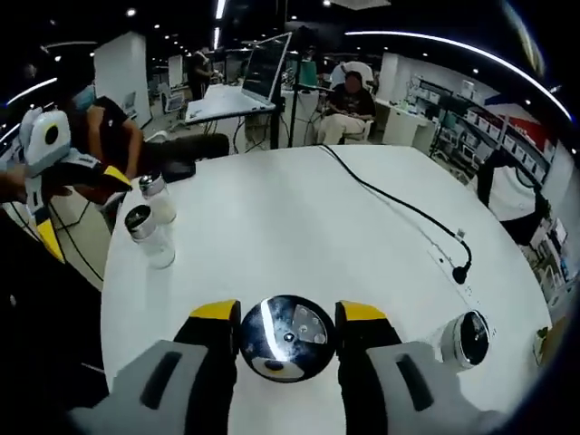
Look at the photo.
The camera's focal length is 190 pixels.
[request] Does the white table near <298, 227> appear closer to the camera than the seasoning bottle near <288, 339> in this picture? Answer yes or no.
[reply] no
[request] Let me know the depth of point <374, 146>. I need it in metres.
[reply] Estimated at 0.667 metres.
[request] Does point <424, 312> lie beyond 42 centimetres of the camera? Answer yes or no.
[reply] no
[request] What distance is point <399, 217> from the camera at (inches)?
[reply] It's about 14.1 inches away.
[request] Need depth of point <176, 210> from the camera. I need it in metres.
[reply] That's 0.321 metres.
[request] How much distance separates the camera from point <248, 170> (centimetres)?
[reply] It's roughly 43.7 centimetres from the lens.
